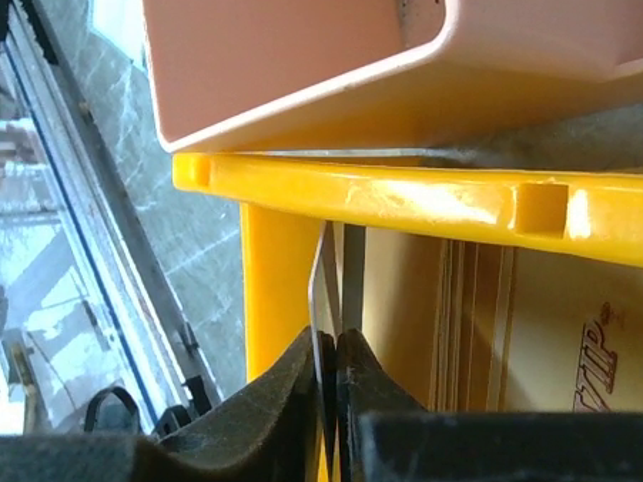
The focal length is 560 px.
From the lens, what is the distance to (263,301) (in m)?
0.16

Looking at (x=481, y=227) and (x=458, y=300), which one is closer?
(x=481, y=227)

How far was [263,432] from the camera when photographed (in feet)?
0.26

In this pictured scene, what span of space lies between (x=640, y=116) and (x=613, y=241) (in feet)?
0.27

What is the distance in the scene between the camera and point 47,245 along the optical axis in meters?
0.56

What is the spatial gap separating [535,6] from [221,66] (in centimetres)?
7.3

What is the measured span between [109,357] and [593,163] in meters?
0.40

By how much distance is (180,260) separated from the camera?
13.03 inches

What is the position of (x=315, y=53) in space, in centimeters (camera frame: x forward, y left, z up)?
(14.9, 0.1, 4.9)

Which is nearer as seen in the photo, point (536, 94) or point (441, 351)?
point (536, 94)

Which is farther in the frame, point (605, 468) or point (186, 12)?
point (186, 12)

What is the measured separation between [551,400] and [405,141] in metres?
0.08

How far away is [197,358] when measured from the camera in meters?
0.36

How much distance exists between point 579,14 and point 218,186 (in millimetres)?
79

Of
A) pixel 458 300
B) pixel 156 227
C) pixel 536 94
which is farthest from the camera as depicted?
pixel 156 227

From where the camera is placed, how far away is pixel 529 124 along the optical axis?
5.85 inches

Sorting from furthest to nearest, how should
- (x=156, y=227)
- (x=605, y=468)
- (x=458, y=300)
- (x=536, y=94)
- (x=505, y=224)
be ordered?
(x=156, y=227), (x=458, y=300), (x=536, y=94), (x=505, y=224), (x=605, y=468)

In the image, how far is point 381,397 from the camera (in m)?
0.10

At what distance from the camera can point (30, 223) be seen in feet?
1.95

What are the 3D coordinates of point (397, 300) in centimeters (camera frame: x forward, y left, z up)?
(18.2, -2.5, -1.9)

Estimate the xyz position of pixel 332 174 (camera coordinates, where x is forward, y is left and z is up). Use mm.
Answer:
(101, -2, 12)

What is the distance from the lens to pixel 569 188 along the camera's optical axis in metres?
0.07

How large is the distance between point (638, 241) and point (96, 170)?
42.0 centimetres
